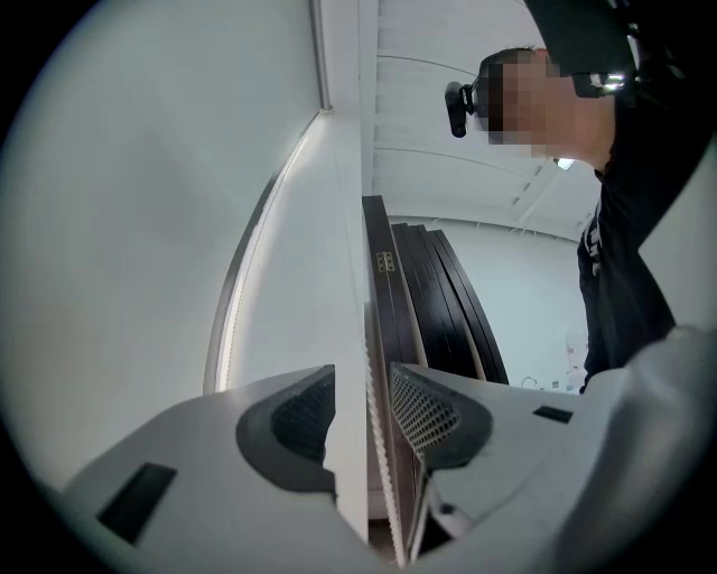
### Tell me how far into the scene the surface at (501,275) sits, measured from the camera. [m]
Approximately 1.488 m.

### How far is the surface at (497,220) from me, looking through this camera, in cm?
Approximately 163.3 cm.

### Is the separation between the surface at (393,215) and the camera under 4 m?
Yes.

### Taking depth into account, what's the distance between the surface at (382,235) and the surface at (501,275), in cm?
Approximately 180.3 cm.

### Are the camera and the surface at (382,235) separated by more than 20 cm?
Yes.

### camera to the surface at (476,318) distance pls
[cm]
Approximately 42.0 cm.

